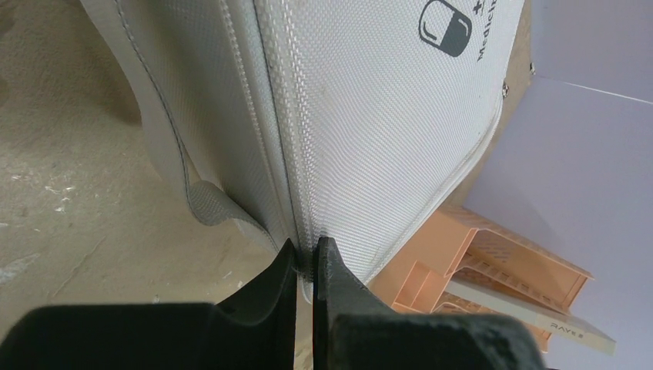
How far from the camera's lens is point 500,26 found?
0.176 meters

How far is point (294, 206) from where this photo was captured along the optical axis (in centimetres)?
11.9

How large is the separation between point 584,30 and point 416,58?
1.975 ft

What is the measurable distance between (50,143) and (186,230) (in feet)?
0.292

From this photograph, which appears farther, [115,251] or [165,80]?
[115,251]

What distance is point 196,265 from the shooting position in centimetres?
22.6

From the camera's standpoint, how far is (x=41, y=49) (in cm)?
12.0

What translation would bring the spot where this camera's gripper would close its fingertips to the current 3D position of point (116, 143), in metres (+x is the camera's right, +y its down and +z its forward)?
(-0.093, -0.046, 0.005)

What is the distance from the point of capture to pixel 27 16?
0.113 meters

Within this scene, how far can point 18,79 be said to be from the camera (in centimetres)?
11.9

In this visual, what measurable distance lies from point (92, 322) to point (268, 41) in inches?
2.84

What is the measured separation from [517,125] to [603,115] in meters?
0.163

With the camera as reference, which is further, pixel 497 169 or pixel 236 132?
pixel 497 169

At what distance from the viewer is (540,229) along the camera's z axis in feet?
2.396

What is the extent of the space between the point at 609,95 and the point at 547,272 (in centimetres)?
40.1

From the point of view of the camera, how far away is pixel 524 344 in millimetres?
32

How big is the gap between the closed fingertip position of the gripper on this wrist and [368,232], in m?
0.029

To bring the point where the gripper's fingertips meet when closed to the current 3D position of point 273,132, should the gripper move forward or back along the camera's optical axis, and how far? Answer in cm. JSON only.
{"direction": "back", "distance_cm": 4.8}

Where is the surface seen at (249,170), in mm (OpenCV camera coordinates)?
(-30, -6, 120)

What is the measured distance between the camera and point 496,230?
642 mm

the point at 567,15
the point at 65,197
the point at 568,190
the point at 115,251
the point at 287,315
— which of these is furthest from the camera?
the point at 568,190

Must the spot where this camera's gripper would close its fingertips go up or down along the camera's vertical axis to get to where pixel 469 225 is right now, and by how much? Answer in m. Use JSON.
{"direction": "down", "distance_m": 0.031}

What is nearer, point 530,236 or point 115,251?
point 115,251

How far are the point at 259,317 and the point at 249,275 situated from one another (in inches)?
8.78

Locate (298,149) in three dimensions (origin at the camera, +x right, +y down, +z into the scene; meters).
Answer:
(-0.011, -0.012, 0.106)

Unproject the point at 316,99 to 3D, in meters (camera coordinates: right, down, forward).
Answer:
(-0.005, -0.028, 0.105)

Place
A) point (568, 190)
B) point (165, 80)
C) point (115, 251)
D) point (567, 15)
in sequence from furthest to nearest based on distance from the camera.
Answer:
point (568, 190)
point (567, 15)
point (115, 251)
point (165, 80)
